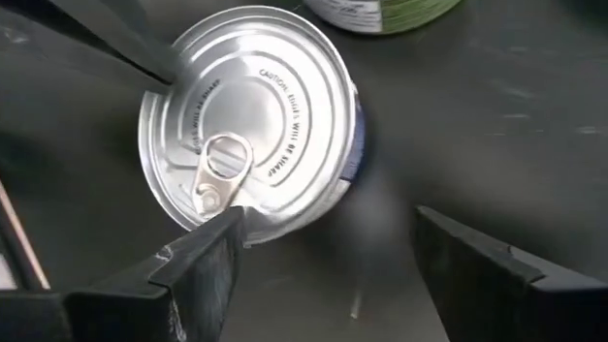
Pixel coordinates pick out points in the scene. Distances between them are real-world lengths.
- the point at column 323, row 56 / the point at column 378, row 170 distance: 50 millimetres
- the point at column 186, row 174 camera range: 120 millimetres
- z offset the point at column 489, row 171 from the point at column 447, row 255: 31 millimetres
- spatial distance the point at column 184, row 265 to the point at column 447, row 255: 66 millimetres
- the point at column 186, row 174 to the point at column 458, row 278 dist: 97 millimetres
